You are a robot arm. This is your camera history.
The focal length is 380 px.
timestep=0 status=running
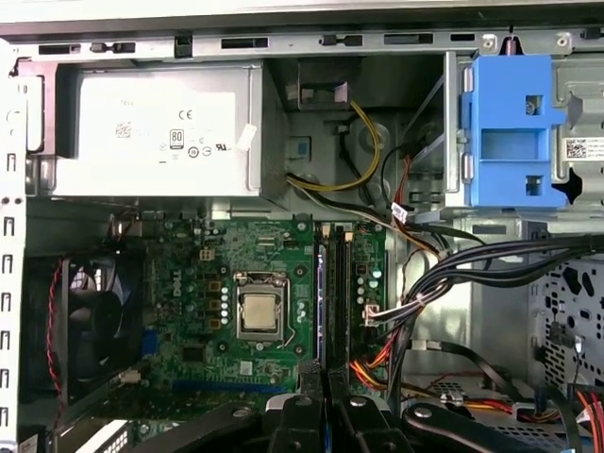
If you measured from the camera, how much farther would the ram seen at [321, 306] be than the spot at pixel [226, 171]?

Close to 12.8 cm.

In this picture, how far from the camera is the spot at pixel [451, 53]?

Somewhere near 20.5 cm.

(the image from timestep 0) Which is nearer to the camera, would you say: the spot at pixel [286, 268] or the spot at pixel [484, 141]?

The spot at pixel [484, 141], it seems.

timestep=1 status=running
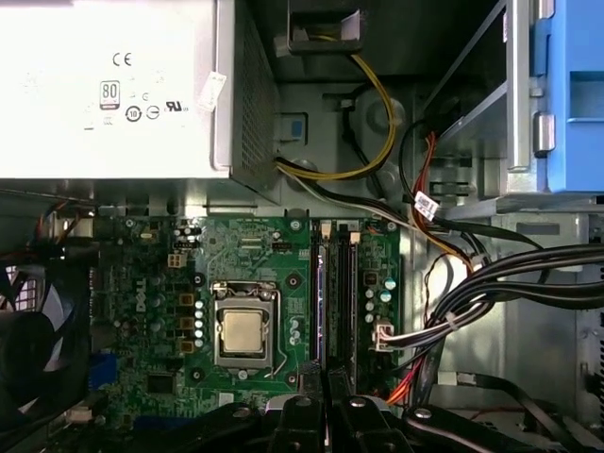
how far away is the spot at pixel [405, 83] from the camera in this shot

Roughly 28.7 cm.

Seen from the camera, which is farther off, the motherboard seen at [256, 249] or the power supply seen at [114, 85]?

The farther one is the motherboard.

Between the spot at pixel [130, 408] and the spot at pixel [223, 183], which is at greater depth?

The spot at pixel [130, 408] is the more distant one.

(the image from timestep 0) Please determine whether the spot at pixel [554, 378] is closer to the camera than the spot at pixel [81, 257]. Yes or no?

no

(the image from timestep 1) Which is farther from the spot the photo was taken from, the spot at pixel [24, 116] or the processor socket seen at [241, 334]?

That would be the processor socket seen at [241, 334].

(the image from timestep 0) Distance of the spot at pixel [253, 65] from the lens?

The depth is 22.1 cm.

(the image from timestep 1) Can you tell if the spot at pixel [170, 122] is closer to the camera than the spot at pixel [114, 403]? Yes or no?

yes

